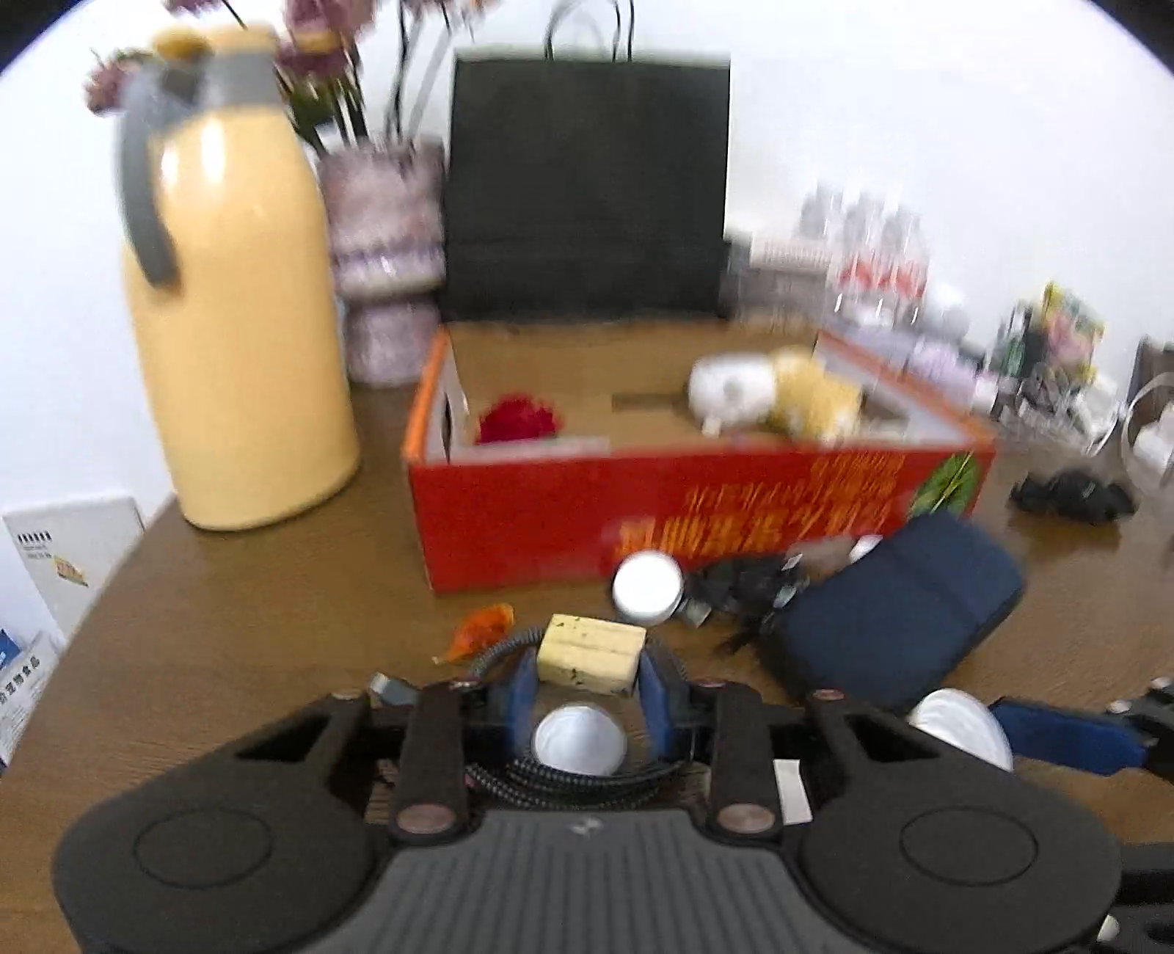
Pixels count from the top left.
If the red fluffy flower at (515,419) slid steadily leftward across the picture while the yellow thermos jug stayed put, would their side-to-side gap shrink at first? yes
Which side of the yellow thermos jug, right or left in the camera view, faces away from the white cap at (650,581)? left
A rope from the camera is just long enough to reach the yellow thermos jug. Would it reach the red fluffy flower at (515,419) too? no
If objects in the photo were listed from top to bottom, which of the white cap at (650,581) or the yellow thermos jug would come earlier? the yellow thermos jug
